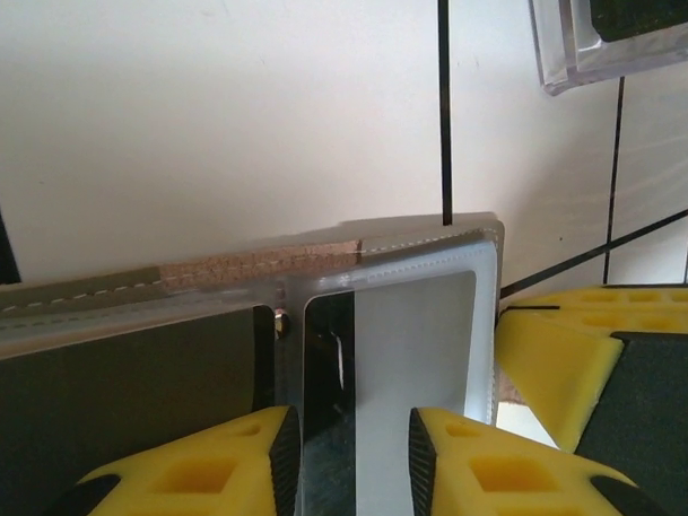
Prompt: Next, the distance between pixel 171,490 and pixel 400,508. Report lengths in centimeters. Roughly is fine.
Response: 8

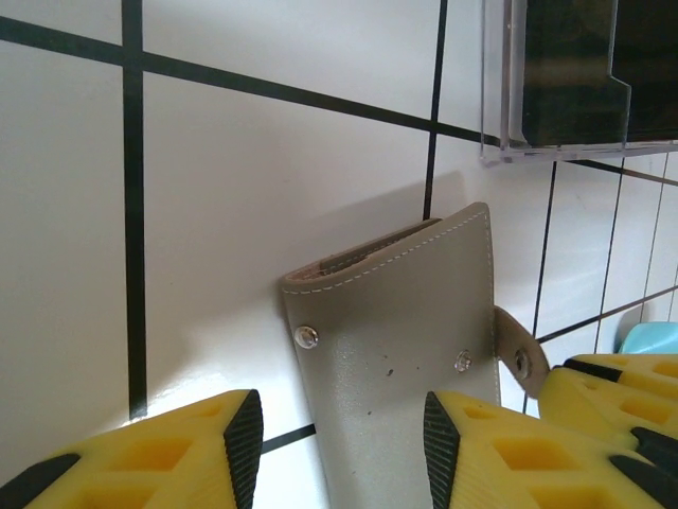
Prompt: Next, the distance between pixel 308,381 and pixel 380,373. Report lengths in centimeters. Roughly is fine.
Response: 2

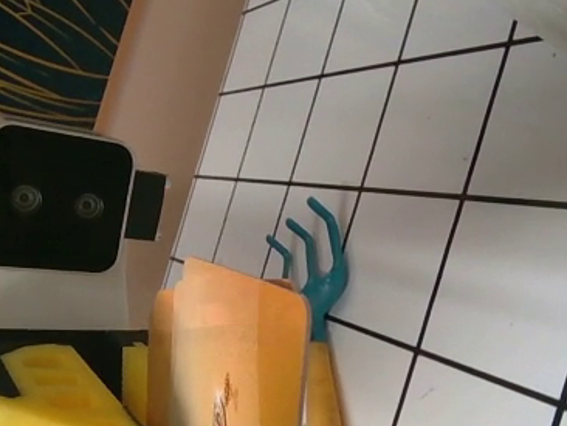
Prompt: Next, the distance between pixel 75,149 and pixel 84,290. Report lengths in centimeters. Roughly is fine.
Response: 4

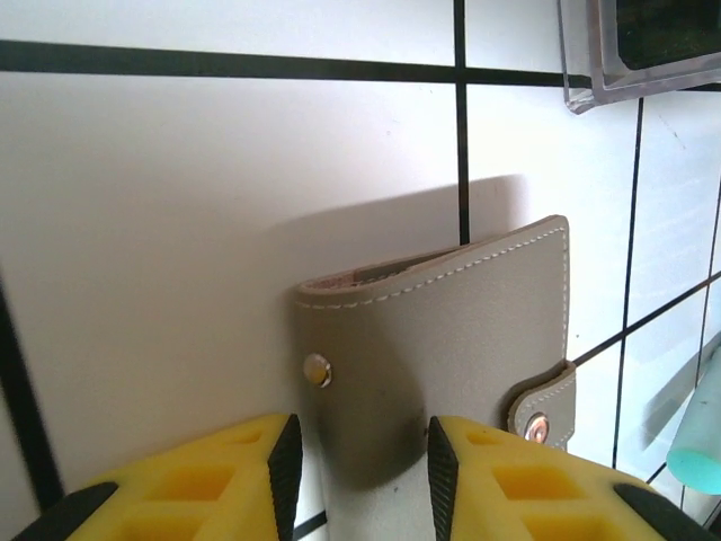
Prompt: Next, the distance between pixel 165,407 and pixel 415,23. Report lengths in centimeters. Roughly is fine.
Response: 9

